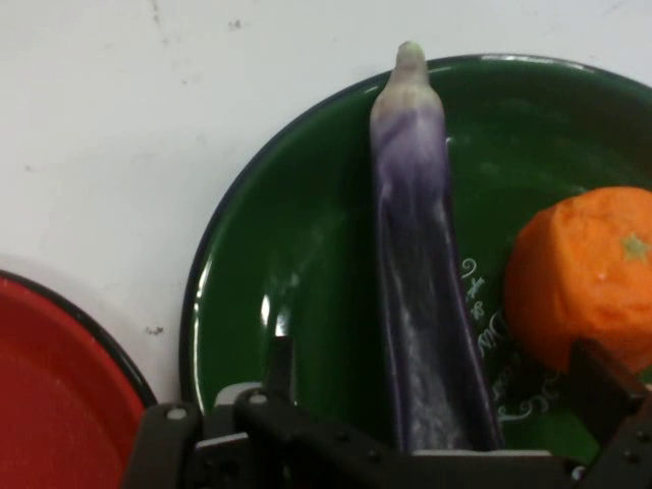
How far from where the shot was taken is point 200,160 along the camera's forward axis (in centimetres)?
27.9

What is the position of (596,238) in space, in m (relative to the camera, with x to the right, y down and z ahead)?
(0.083, -0.002, 0.191)

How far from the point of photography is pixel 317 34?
299 mm

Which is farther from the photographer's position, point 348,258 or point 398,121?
point 348,258

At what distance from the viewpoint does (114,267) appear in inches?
10.38

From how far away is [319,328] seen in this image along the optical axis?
240mm

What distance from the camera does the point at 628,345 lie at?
18.4cm

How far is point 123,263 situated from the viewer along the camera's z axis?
264mm

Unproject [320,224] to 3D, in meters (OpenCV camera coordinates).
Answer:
(-0.003, -0.008, 0.249)

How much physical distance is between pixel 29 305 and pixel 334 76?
0.534 ft

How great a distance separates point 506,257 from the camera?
0.244 meters

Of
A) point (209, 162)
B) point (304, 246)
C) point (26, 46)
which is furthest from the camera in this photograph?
point (26, 46)

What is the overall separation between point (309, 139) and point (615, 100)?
0.120 m

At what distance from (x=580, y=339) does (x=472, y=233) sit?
0.258ft

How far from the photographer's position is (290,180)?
24.0cm

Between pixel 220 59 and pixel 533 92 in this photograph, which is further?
pixel 220 59

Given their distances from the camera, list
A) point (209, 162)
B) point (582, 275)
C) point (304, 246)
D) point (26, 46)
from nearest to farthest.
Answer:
point (582, 275) < point (304, 246) < point (209, 162) < point (26, 46)

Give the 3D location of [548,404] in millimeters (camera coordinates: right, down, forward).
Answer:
(79, 58, 222)

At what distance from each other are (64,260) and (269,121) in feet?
0.355

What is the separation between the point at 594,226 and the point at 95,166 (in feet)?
0.694

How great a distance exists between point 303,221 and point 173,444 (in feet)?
0.477

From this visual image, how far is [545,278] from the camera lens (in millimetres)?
200

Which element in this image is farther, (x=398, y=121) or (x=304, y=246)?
(x=304, y=246)
